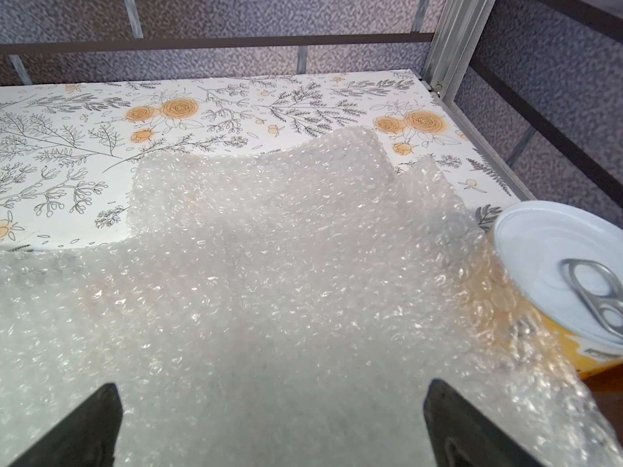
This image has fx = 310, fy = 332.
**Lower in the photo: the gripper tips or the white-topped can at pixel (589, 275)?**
the gripper tips

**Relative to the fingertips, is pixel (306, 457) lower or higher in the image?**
lower

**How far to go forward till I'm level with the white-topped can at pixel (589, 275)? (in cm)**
5.4

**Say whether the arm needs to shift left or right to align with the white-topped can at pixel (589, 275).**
right

